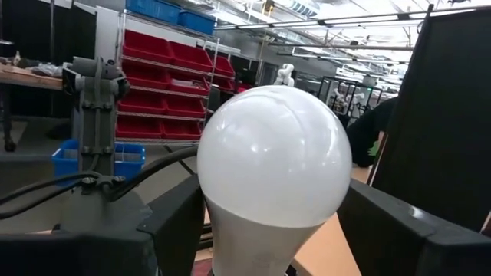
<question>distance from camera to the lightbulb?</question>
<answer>Roughly 8.3 centimeters</answer>
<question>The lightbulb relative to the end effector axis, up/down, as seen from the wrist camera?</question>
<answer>1.9 centimeters up</answer>
